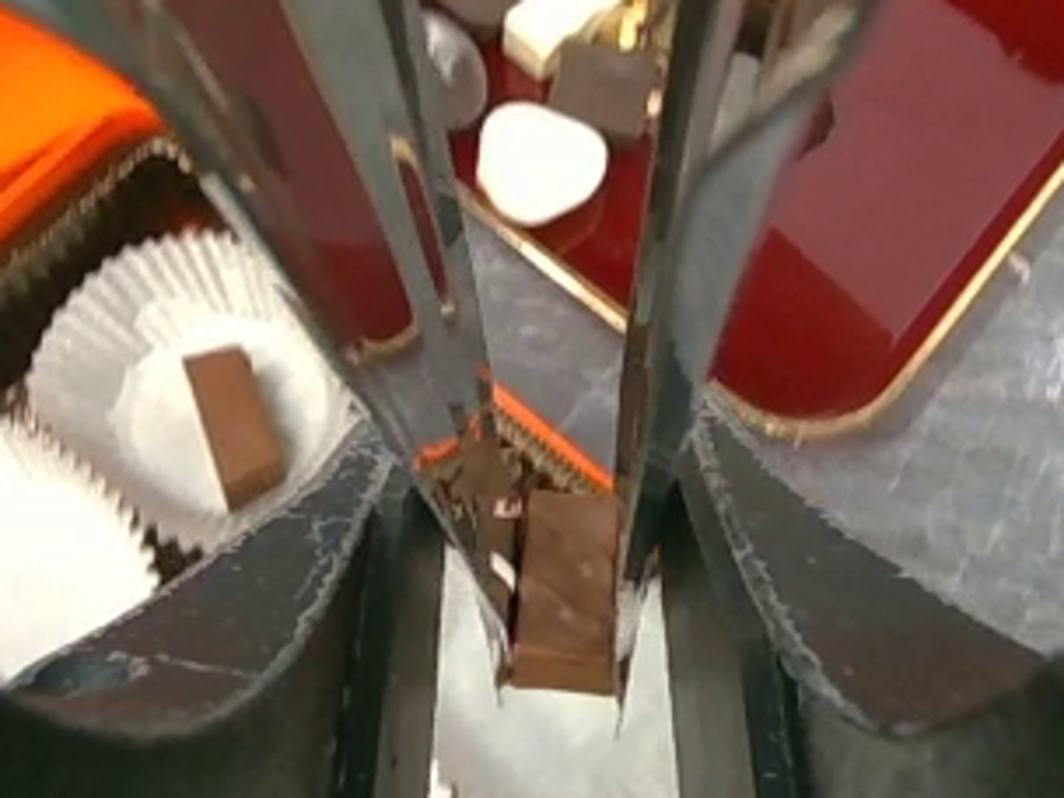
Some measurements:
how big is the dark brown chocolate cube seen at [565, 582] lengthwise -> 1.9 cm
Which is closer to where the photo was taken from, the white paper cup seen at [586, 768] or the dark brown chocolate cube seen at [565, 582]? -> The dark brown chocolate cube
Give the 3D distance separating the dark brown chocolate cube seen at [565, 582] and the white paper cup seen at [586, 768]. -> 17.9 cm
